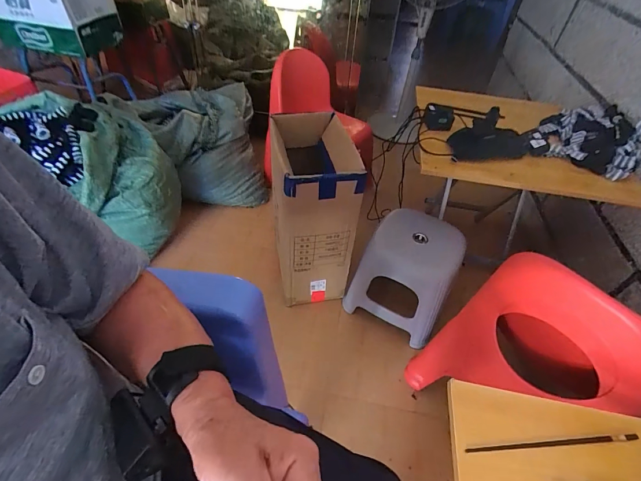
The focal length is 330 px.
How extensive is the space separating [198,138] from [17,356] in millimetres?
1411

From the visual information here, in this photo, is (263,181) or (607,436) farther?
(263,181)

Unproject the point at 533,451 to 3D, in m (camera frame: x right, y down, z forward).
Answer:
(0.273, 0.270, 0.429)

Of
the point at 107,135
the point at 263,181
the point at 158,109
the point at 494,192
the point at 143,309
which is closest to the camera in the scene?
the point at 143,309

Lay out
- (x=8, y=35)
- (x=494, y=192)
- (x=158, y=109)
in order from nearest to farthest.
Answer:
1. (x=494, y=192)
2. (x=158, y=109)
3. (x=8, y=35)

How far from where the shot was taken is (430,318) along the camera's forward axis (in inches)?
38.90

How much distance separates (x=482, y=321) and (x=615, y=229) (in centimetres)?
68.0

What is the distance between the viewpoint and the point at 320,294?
116.7cm

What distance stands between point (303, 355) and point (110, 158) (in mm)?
882

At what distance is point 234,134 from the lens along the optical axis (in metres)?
1.750

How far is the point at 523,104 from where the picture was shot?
1.311 m

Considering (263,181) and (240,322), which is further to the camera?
(263,181)

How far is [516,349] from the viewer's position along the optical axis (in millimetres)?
696

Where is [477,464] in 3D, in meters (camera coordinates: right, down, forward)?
(0.195, 0.278, 0.415)

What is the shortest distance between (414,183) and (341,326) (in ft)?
2.479

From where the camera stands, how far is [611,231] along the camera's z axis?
103.0 centimetres

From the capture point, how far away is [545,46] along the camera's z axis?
5.531ft

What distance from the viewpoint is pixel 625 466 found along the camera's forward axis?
1.404ft

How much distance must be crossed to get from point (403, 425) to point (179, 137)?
1375 mm

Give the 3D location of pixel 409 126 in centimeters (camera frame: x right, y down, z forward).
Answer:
(31.8, -40.6, 118.9)

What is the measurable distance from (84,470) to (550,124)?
140.5 centimetres

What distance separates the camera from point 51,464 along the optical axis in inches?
8.70

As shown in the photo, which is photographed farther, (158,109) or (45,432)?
(158,109)
